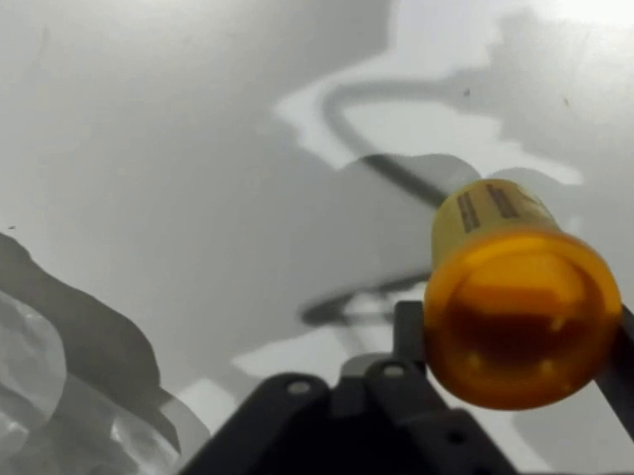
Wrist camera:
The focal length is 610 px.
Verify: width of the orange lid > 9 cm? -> No.
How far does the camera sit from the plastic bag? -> About 20.5 cm.
